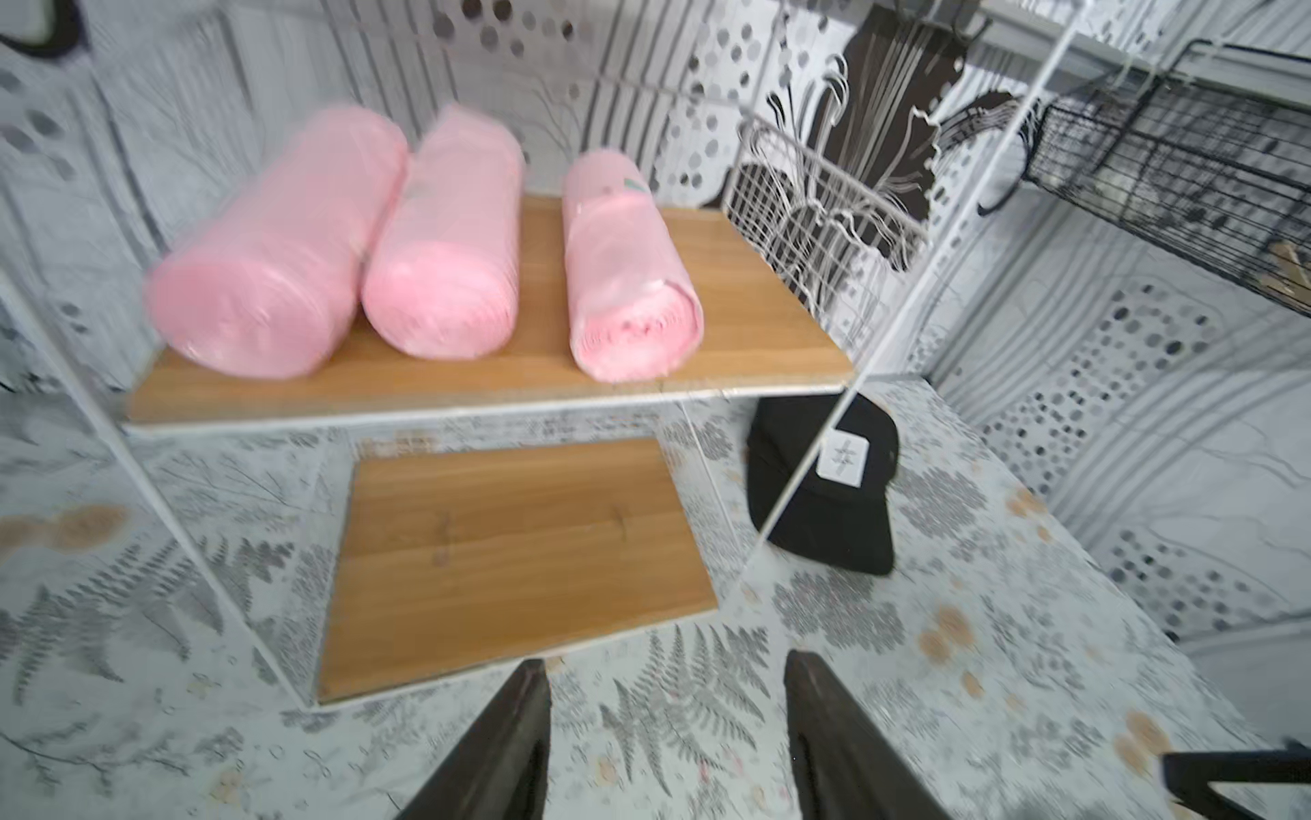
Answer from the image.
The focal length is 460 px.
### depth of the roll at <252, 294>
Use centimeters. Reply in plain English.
In this image, the depth of the roll at <252, 294> is roughly 13.4 cm.

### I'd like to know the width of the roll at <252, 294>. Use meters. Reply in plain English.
The span of the roll at <252, 294> from edge to edge is 0.056 m.

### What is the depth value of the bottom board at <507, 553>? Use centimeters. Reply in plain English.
The range from the camera to the bottom board at <507, 553> is 39.1 cm.

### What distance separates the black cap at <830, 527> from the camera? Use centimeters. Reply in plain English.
Along the camera's viewing axis, the black cap at <830, 527> is 48.1 cm out.

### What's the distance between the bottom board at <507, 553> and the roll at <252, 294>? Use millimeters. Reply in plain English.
Straight-line distance, the bottom board at <507, 553> to the roll at <252, 294>: 295 mm.

